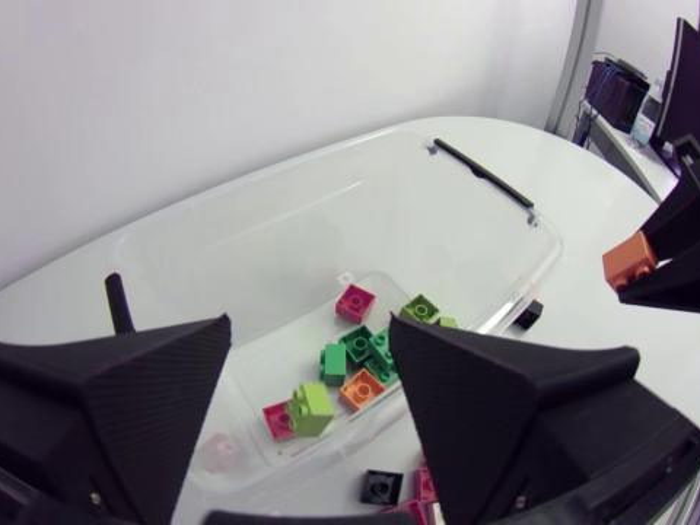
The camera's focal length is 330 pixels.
I want to know how far the spot at pixel (382, 59) is from the camera.
21.5 inches

I want to know how far the spot at pixel (280, 40) is from the camera.
16.2 inches

I want to know how far the spot at pixel (358, 142) is from the camera.
10.6 inches

